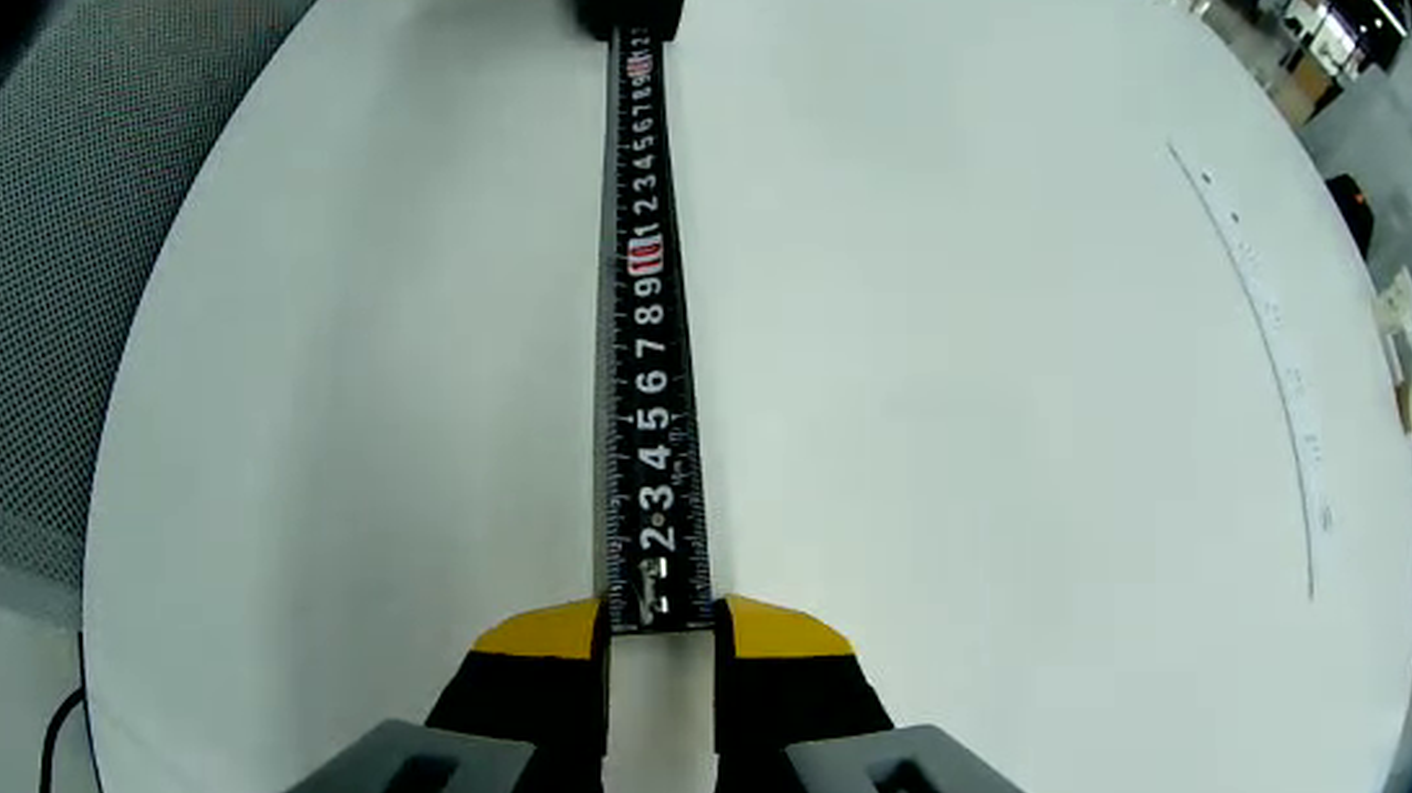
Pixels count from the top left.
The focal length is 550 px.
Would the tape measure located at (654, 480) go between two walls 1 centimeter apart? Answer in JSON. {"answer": false}
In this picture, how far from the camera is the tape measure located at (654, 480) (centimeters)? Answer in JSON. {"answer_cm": 12.7}
